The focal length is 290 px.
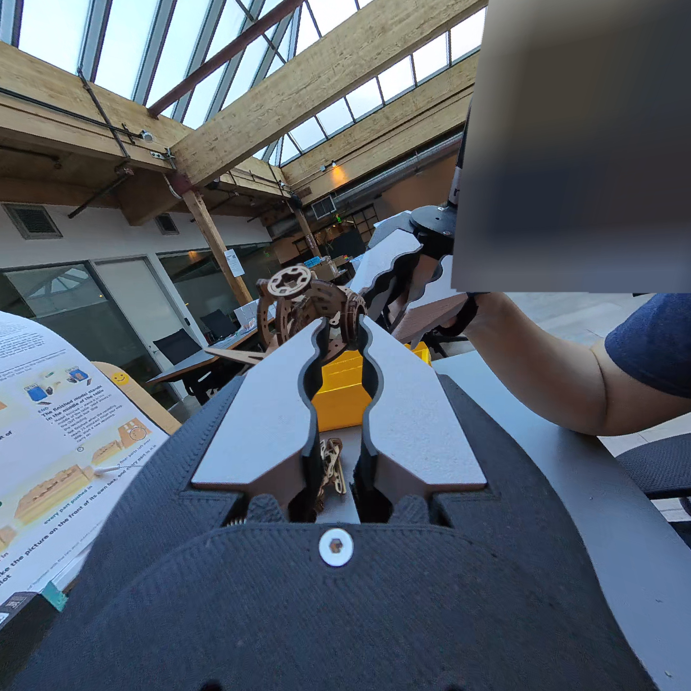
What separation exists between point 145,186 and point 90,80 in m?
1.256

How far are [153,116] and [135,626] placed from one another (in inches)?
234.74

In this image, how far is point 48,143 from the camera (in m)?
2.838

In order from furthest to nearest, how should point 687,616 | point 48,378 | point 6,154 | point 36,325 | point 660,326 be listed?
point 6,154 > point 36,325 > point 48,378 > point 660,326 > point 687,616

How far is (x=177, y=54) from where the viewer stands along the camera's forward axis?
13.856ft

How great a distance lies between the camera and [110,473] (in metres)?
0.405

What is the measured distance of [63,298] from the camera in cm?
373.0

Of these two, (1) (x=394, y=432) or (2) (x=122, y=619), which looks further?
(1) (x=394, y=432)

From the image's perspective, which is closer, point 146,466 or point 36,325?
point 146,466

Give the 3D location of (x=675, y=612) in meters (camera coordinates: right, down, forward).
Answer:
(0.251, 0.203, 0.221)

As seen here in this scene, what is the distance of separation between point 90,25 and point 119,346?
3729mm

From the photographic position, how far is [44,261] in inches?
141.28

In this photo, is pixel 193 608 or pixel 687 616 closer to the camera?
pixel 193 608

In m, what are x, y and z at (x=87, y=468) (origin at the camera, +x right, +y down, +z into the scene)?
(-0.348, 0.166, 0.391)

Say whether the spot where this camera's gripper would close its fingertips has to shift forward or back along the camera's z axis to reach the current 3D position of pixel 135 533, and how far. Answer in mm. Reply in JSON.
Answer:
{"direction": "back", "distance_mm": 97}

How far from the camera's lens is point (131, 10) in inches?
136.32

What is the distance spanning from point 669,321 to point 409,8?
473.3 cm

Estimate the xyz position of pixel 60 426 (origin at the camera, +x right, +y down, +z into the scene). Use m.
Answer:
(-0.388, 0.110, 0.394)

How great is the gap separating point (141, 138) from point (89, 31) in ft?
3.260

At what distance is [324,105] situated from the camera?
147.58 inches

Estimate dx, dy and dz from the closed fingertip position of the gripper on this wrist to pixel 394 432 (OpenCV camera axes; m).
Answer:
(0.013, 0.037, -0.077)

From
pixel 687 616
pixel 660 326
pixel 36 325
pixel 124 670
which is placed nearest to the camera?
pixel 124 670

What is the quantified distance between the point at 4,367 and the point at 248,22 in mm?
6977

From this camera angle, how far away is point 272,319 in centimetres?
15.4

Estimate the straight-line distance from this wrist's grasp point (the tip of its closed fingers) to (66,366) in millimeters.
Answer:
507

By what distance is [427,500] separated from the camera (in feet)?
0.207

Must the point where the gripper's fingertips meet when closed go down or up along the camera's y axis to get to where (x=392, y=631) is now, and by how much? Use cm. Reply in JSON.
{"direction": "down", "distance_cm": 5.5}
